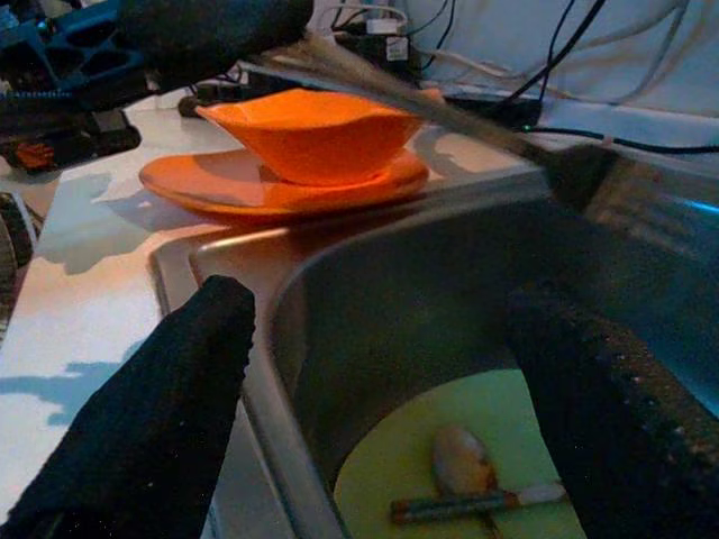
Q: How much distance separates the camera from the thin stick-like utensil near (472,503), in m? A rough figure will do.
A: That's 0.28 m.
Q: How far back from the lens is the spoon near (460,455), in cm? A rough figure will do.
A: I'd estimate 31 cm.
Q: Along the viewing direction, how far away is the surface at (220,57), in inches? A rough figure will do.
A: I'd say 6 in.
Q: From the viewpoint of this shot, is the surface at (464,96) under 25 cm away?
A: no
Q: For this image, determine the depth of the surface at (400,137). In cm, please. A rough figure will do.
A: Looks like 32 cm.
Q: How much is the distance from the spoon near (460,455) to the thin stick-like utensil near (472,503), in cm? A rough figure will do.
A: That's roughly 3 cm.
